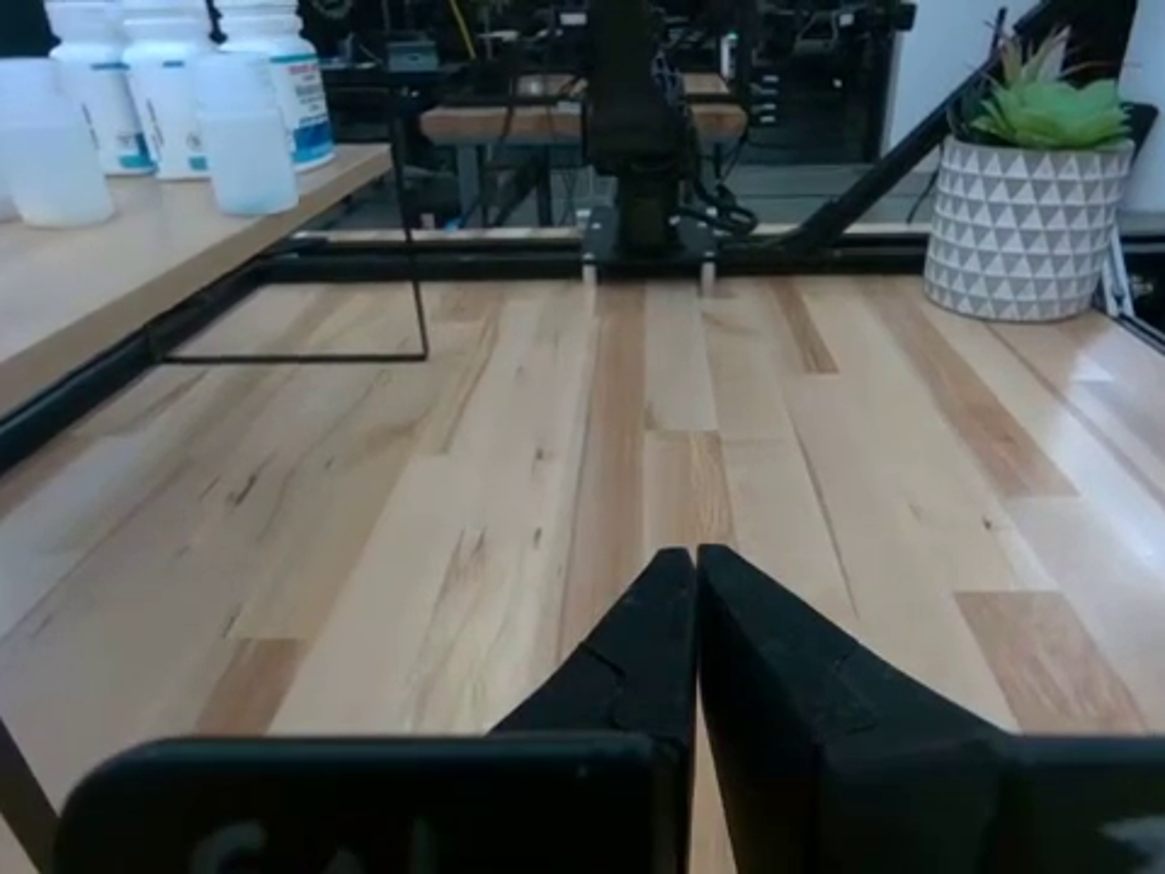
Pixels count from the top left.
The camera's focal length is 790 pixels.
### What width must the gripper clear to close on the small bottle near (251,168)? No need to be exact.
3 centimeters

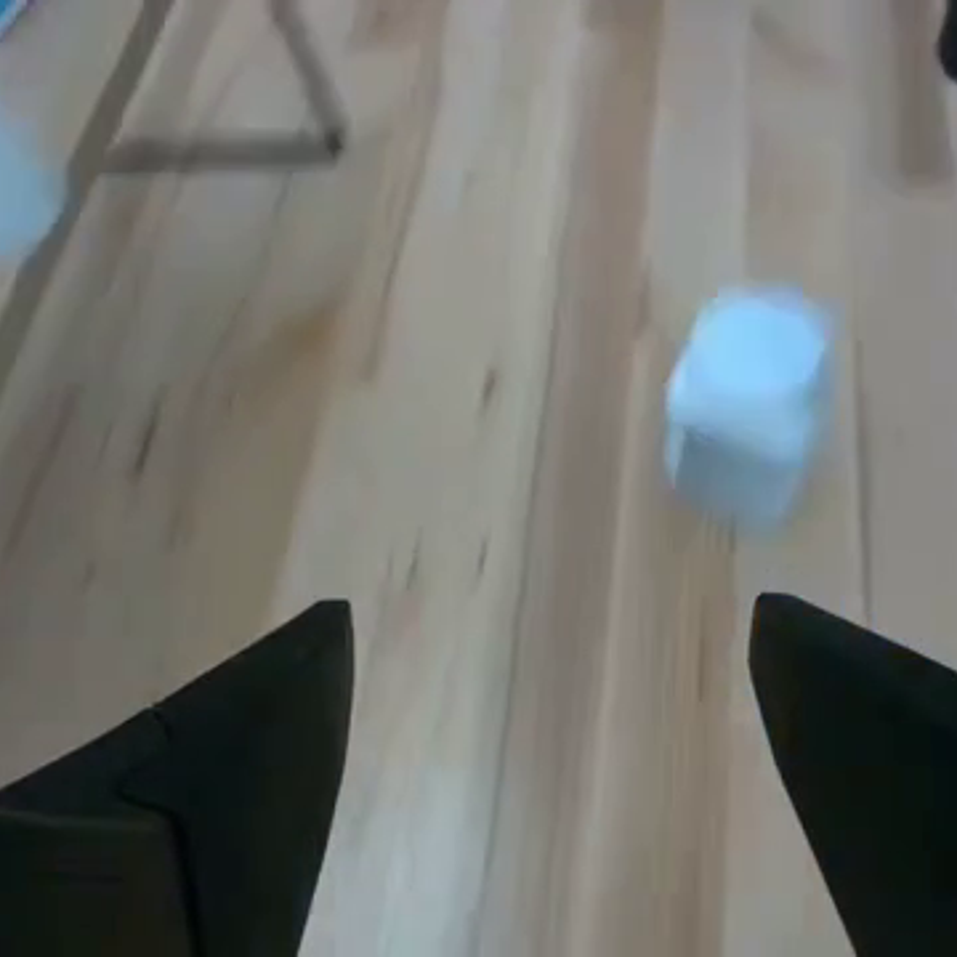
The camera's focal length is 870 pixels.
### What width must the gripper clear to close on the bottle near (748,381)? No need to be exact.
5 centimeters

